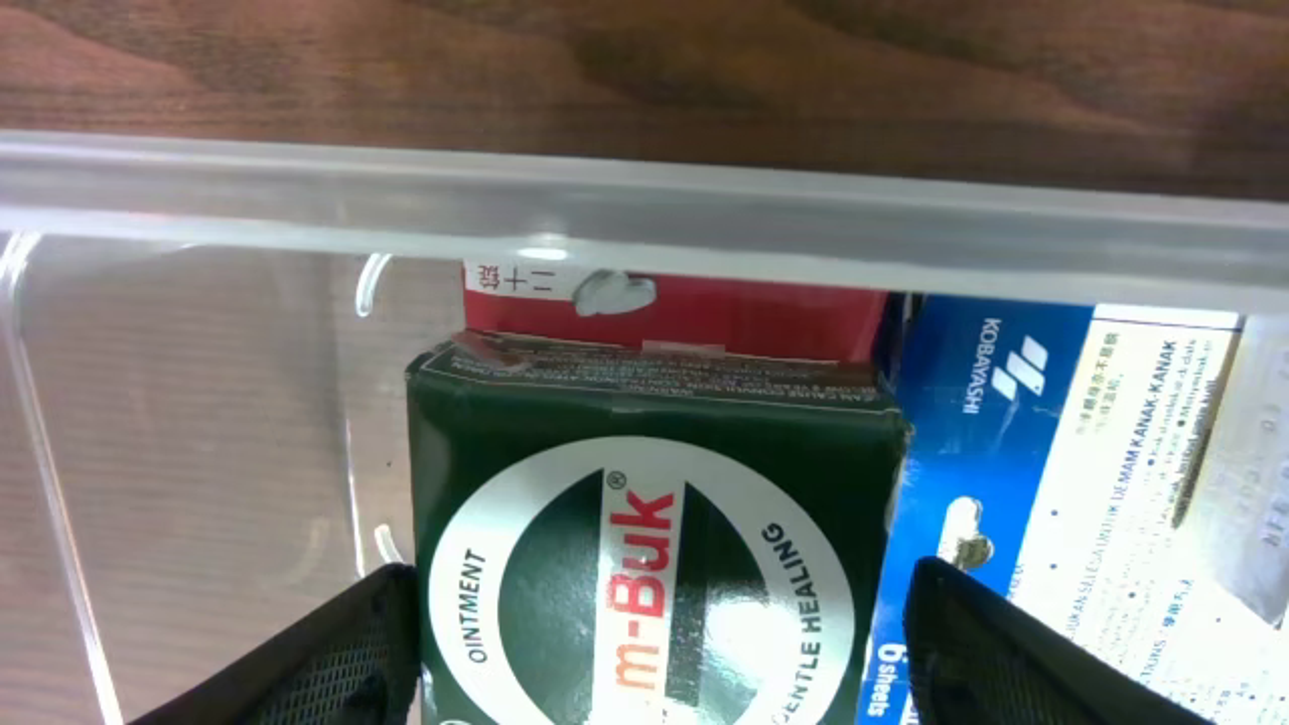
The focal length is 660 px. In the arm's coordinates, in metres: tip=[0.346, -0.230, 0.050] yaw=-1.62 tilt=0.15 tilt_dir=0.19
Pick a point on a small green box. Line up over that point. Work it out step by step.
Small green box: at (651, 494)
Where the gripper would land: (642, 595)
Offset right in the picture ≈ 0.002 m
Offset up in the picture ≈ 0.022 m
Picture right, in the arm's axes = (cos(yaw), sin(yaw)) = (cos(-1.62), sin(-1.62)) = (-0.049, -0.999)
Picture up, in the arm's axes = (-sin(yaw), cos(yaw)) = (0.999, -0.049)
Move = offset right * picture right + offset up * picture up = 0.002 * (-0.049, -0.999) + 0.022 * (0.999, -0.049) = (0.022, -0.003) m
Goal = tip + move = (0.346, -0.230) + (0.022, -0.003) = (0.368, -0.233) m
Length of the move = sqrt(0.022^2 + (-0.003)^2) = 0.022 m
Lined up to begin with (within 0.02 m)? 0.022 >= 0.02, so no
